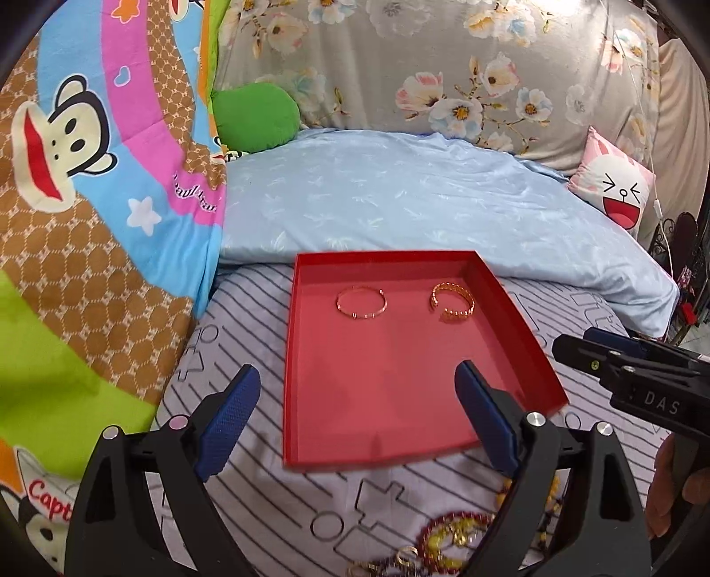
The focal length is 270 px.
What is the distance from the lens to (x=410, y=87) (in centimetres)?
79.4

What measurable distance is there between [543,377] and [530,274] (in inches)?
8.33

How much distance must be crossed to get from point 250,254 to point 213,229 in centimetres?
7.6

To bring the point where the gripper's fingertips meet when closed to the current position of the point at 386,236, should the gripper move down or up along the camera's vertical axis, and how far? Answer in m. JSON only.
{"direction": "up", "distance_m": 0.111}

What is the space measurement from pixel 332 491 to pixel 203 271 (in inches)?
12.21

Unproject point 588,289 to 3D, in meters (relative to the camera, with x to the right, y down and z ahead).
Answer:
(0.447, 0.001, 0.382)

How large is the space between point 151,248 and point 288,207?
236 mm

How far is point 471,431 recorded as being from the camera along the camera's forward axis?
211 mm

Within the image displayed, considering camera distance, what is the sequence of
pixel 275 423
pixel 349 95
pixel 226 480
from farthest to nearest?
pixel 349 95, pixel 275 423, pixel 226 480

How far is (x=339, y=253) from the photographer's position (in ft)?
1.086

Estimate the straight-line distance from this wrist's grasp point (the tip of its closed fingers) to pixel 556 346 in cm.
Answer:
12.8

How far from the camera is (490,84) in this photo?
0.725 m

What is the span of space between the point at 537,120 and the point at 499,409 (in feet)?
4.037

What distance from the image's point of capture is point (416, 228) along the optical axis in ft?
1.363

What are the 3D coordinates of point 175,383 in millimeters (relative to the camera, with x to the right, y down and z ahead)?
(-190, 100, 232)

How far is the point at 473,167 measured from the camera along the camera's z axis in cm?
75.3

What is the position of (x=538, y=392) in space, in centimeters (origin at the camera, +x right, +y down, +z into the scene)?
(18.4, 10.4, 21.5)

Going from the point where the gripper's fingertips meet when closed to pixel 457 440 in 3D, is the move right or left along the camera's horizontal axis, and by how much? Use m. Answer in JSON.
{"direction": "right", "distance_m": 0.092}

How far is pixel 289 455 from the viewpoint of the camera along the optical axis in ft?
0.512

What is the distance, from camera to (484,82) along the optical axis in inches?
28.47

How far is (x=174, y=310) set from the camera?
0.287 m

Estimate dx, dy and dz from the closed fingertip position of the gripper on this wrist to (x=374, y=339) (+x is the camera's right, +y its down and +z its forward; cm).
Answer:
(2.1, 2.0, 16.4)

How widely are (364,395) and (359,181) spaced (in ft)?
1.475

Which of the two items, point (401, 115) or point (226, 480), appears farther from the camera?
point (401, 115)

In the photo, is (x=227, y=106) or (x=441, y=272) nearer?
(x=441, y=272)

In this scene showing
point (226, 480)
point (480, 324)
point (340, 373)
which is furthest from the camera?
point (480, 324)

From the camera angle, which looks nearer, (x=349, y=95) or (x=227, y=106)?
(x=227, y=106)
